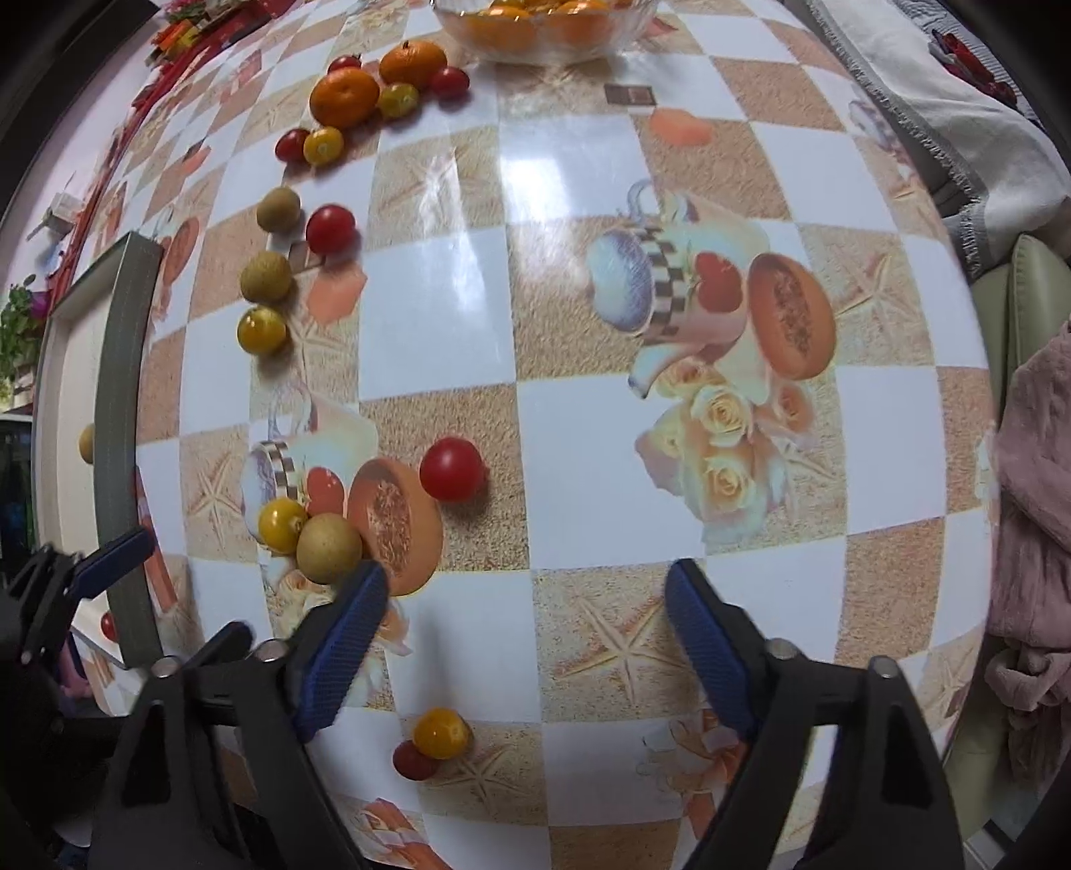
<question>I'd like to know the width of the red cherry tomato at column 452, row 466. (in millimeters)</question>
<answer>Approx. 21 millimeters.</answer>
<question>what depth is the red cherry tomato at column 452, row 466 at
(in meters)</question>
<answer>Approx. 0.130 meters.</answer>
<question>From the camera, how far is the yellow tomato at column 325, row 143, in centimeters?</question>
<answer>Approx. 14.5 centimeters.</answer>
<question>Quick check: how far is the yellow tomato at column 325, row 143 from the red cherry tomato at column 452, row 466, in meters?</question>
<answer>Approx. 0.181 meters.</answer>
